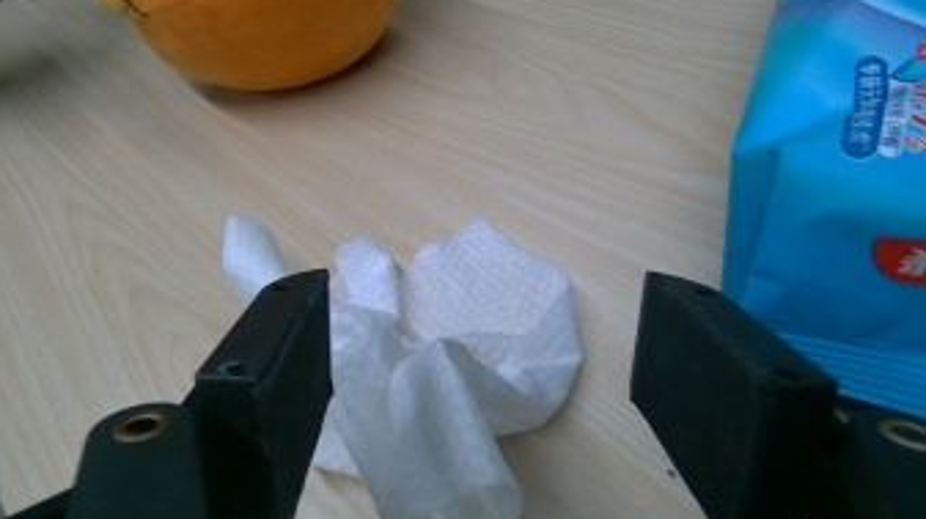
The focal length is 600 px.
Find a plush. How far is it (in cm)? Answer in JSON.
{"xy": [262, 15], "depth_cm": 24.4}
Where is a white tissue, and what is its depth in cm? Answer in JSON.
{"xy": [504, 369], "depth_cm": 16.4}
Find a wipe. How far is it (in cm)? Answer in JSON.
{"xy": [869, 234], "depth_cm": 11.5}
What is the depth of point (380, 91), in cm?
28.0
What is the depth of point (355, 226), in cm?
22.5
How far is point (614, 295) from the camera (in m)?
0.179
